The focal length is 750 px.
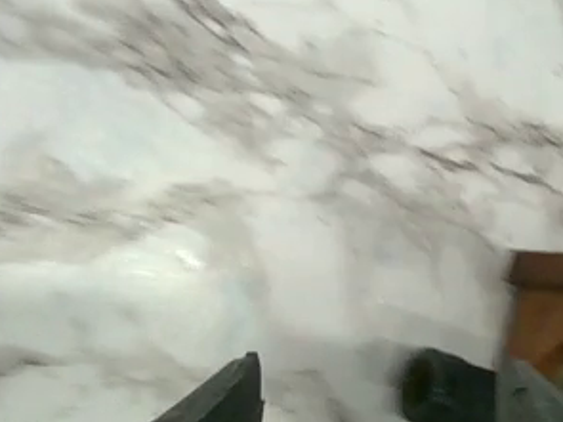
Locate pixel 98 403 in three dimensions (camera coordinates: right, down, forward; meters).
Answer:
(-0.058, 0.062, 0.248)

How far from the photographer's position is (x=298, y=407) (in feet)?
0.920

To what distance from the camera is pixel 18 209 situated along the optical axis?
0.783 ft

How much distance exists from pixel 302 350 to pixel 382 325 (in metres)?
0.037

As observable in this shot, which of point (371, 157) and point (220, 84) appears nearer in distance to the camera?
point (220, 84)

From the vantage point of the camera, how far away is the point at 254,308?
273 millimetres

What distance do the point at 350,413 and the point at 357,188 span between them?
0.089 m

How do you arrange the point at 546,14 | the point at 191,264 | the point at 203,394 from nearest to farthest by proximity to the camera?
the point at 203,394, the point at 191,264, the point at 546,14

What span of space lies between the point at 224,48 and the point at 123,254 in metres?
0.078

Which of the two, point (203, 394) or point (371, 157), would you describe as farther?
point (371, 157)

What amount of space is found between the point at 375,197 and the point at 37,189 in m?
0.123

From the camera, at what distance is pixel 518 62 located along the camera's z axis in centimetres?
33.3

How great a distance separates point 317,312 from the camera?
28.5 cm

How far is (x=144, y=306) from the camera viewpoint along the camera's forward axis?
25.5 cm

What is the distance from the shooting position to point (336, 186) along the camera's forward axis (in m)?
0.289

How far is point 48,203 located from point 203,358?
0.071m

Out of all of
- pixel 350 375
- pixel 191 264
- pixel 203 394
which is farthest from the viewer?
pixel 350 375

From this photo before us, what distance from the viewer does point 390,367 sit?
299mm

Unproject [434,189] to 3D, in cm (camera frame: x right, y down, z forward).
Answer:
(6.4, -0.9, 31.0)

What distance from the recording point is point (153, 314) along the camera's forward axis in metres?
0.257

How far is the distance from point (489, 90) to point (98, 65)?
0.542 feet

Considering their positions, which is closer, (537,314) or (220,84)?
(220,84)

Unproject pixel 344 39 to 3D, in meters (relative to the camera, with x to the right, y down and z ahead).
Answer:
(0.024, -0.065, 0.291)
